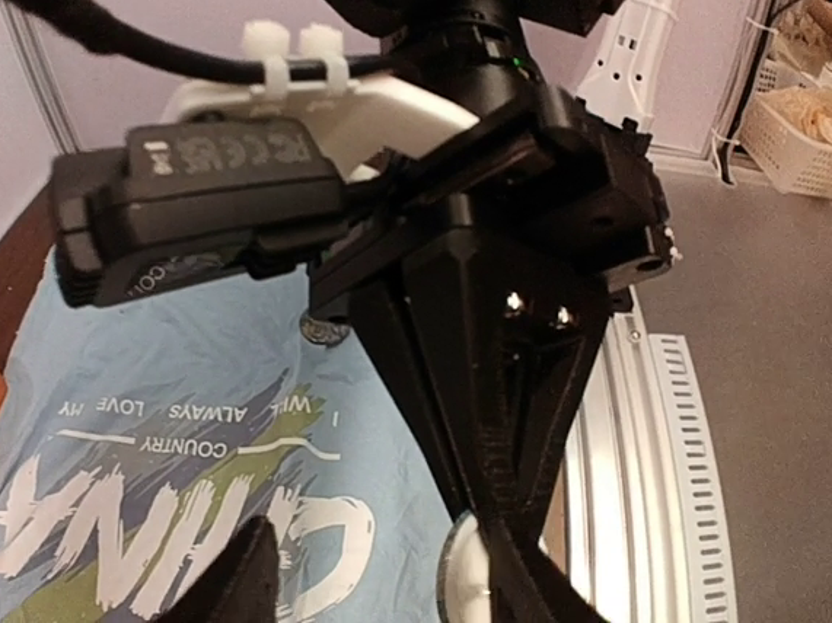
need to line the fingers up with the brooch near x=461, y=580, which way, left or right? From what I can see, right.
